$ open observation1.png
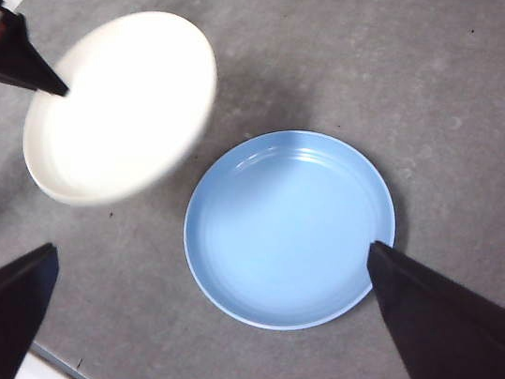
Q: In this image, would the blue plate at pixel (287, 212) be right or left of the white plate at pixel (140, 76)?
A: Right.
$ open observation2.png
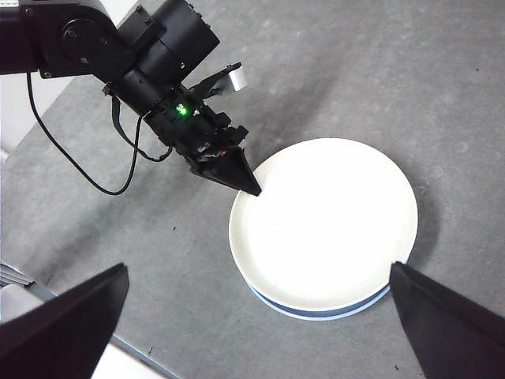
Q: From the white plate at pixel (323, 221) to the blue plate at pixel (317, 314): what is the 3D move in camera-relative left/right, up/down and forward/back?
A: Left by 1.6 cm; down by 8.8 cm; back by 5.2 cm.
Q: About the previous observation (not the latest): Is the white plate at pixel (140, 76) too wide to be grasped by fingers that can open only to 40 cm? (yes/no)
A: No.
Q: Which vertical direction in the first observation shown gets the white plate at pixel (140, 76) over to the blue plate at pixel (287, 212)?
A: Down.
